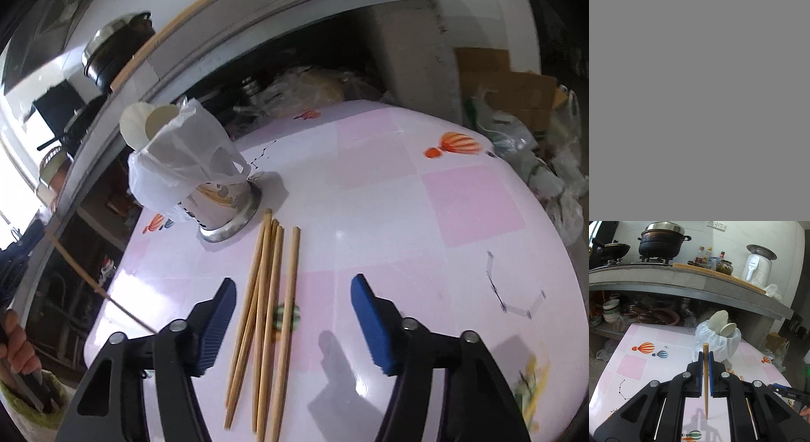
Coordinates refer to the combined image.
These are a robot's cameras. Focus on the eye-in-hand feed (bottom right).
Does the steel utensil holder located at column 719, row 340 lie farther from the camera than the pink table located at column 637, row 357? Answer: No.
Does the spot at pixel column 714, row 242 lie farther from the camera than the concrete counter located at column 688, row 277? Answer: Yes.
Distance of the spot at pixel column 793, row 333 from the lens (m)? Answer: About 2.999 m.
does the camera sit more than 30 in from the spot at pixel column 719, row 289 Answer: No.
